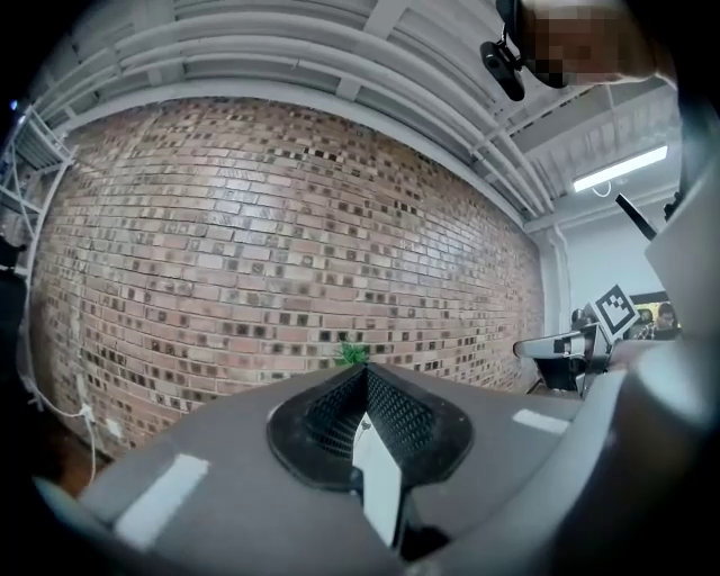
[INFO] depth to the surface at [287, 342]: 24.3 inches
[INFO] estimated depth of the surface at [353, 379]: 3.7 inches
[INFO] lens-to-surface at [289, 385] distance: 3.1 inches
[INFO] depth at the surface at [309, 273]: 26.9 inches
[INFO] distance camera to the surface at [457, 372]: 37.6 inches
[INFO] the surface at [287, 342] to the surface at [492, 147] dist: 77.4 inches
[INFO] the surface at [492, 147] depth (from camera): 38.1 inches
